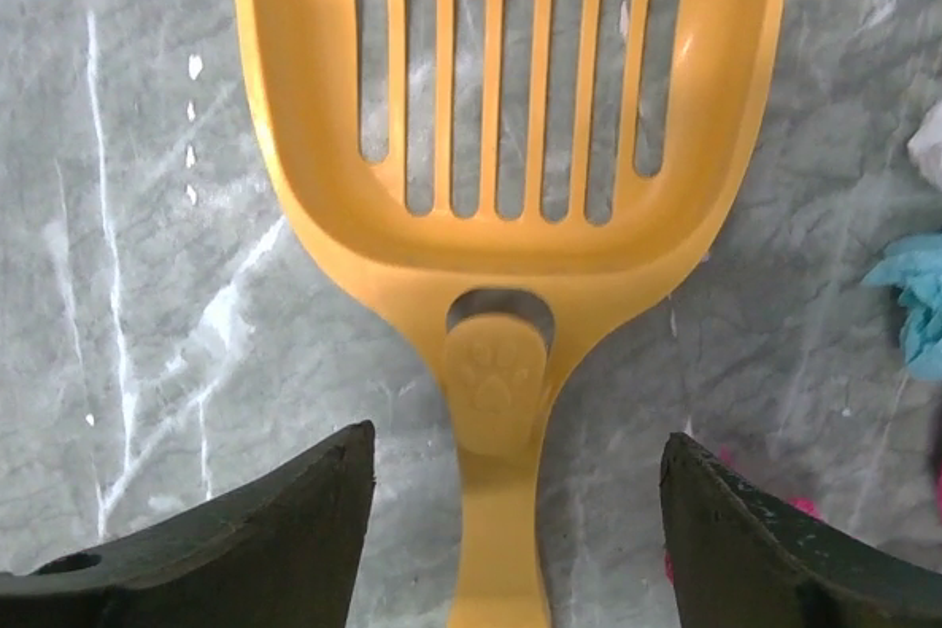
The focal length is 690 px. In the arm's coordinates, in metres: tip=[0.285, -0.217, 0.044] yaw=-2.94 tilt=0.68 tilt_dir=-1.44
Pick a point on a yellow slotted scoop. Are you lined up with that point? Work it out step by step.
Yellow slotted scoop: at (409, 258)
Spot straight below the gripper: (516, 442)
Offset right in the image ≈ -0.024 m
Offset up in the image ≈ 0.039 m
Image right, in the arm's axes = (cos(yaw), sin(yaw)) = (cos(-2.94), sin(-2.94)) = (-0.980, -0.200)
Image up, in the arm's axes = (-sin(yaw), cos(yaw)) = (0.200, -0.980)
Move = offset right × image right + offset up × image up = -0.024 × (-0.980, -0.200) + 0.039 × (0.200, -0.980) = (0.031, -0.033) m
Goal = tip + move = (0.285, -0.217) + (0.031, -0.033) = (0.316, -0.250) m
Distance to move = √(0.031² + (-0.033)²) = 0.045 m
Lined up (within 0.02 m)? 0.045 ≥ 0.02, so no
